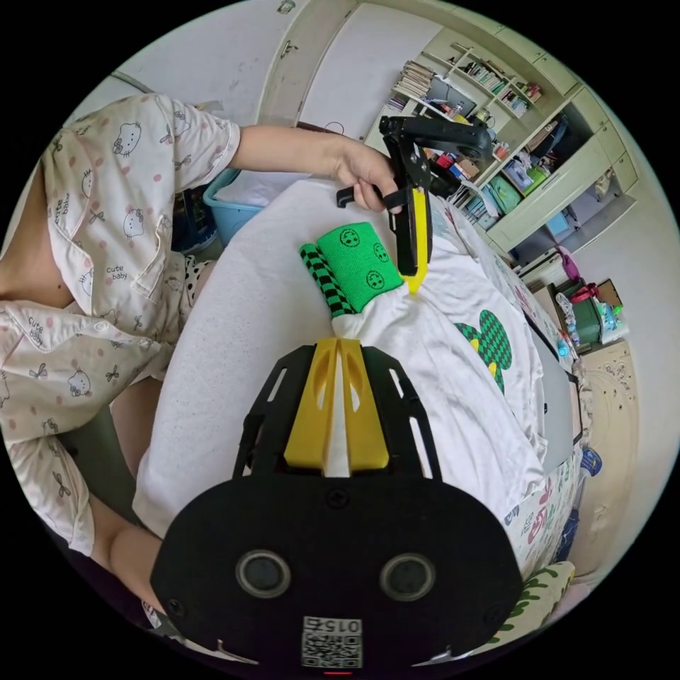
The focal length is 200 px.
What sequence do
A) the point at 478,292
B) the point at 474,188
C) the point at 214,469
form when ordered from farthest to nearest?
the point at 474,188 → the point at 478,292 → the point at 214,469

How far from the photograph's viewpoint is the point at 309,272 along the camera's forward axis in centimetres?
22.3

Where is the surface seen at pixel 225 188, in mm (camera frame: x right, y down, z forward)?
(-444, -606, 558)

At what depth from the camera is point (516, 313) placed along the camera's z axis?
0.467 meters

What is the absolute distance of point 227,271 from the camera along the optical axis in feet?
0.633

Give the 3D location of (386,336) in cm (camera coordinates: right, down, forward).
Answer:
(4.8, -0.9, 20.6)

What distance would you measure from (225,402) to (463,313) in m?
0.383

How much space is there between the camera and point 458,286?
35.2cm

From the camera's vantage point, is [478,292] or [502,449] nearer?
[502,449]

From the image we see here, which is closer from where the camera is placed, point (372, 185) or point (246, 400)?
point (246, 400)

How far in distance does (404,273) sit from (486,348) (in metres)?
0.232

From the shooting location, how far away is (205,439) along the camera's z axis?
13.0 centimetres

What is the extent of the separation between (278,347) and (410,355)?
0.454ft

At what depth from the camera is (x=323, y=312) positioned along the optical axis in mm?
211

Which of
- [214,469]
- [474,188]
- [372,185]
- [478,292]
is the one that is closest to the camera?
[214,469]

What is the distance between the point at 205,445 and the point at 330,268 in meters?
0.218

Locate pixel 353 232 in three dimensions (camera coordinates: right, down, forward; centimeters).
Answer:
(1.5, -13.8, 22.2)

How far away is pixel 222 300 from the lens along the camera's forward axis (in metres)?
0.179

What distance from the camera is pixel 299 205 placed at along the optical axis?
272 millimetres

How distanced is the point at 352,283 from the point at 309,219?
0.141m

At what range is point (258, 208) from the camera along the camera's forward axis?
0.561 meters

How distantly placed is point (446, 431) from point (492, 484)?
0.515 feet

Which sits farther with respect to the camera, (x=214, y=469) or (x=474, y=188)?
(x=474, y=188)
